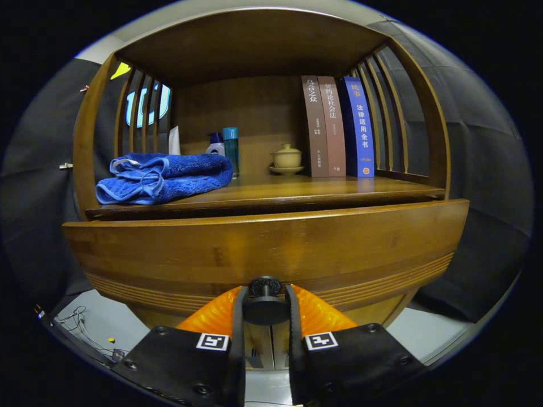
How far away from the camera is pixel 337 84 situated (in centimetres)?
31.9

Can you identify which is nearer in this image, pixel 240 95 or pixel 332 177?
pixel 332 177

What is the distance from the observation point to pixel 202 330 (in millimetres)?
73

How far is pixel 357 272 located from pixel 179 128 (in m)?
0.580

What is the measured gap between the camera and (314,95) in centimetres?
31.2

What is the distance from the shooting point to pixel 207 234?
0.436 ft

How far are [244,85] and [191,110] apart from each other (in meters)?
0.178

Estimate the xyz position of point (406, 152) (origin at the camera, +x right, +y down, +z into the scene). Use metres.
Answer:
(0.252, -0.112, 0.265)

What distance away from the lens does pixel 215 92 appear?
0.441 metres

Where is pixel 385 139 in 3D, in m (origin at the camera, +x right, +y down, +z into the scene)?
(0.238, -0.155, 0.313)

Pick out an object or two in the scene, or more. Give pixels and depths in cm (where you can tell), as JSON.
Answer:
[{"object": "small dark round knob", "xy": [264, 286], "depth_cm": 13.3}, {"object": "polished wooden countertop", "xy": [309, 191]}, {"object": "folded blue terry towel", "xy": [163, 178]}, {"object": "saucer", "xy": [288, 170], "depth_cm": 41.9}, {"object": "white pump bottle", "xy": [215, 147], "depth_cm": 43.8}]

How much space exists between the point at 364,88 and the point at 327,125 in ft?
0.624

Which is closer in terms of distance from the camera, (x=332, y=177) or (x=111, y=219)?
(x=111, y=219)

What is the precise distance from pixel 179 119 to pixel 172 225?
493 mm

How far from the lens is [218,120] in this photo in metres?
0.467

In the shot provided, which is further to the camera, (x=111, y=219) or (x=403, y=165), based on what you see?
(x=403, y=165)

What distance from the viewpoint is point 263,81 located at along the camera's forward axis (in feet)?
1.444

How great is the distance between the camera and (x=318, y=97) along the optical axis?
0.313 metres
